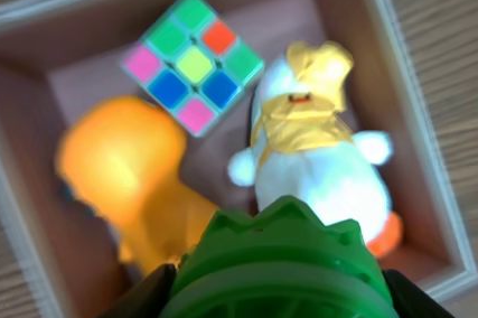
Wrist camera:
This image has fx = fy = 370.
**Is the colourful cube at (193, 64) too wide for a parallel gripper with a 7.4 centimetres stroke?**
nope

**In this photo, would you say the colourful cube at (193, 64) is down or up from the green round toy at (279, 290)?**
up

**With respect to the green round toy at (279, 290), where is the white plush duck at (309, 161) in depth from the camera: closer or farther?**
farther

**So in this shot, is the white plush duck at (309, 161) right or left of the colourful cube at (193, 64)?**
right

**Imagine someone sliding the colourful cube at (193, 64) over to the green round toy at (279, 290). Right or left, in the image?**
right

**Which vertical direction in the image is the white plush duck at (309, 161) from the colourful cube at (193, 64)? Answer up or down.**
down

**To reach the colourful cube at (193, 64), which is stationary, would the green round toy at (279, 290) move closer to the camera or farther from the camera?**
farther

